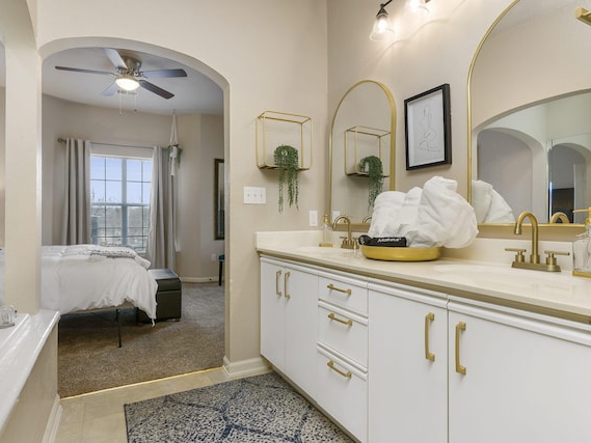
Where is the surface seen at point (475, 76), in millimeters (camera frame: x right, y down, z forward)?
(834, -677, 1635)

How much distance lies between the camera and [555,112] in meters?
1.36

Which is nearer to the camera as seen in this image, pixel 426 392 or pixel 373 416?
pixel 426 392

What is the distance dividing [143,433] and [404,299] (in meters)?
1.42

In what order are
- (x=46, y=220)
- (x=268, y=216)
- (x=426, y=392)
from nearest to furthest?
(x=426, y=392) < (x=268, y=216) < (x=46, y=220)

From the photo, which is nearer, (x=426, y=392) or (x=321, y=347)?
(x=426, y=392)

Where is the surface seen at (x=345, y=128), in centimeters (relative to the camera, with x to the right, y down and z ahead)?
(35, -66, 247)

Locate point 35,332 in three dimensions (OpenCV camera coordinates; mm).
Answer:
(-1092, 467, 1415)

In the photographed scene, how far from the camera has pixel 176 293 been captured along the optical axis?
3501 mm

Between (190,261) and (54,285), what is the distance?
313cm

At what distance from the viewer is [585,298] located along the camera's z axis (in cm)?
86

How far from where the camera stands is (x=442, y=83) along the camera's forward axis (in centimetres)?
180

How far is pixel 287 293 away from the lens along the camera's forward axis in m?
2.02

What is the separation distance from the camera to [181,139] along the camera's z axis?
581 cm

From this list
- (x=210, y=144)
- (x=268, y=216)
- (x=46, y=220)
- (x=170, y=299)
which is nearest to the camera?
(x=268, y=216)

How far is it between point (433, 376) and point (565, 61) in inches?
49.6

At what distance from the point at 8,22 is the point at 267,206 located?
1.67m

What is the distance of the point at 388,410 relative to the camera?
50.8 inches

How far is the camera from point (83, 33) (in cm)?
188

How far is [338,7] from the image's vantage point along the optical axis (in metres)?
2.58

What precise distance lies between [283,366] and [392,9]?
226 centimetres

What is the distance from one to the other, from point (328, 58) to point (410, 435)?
2497mm
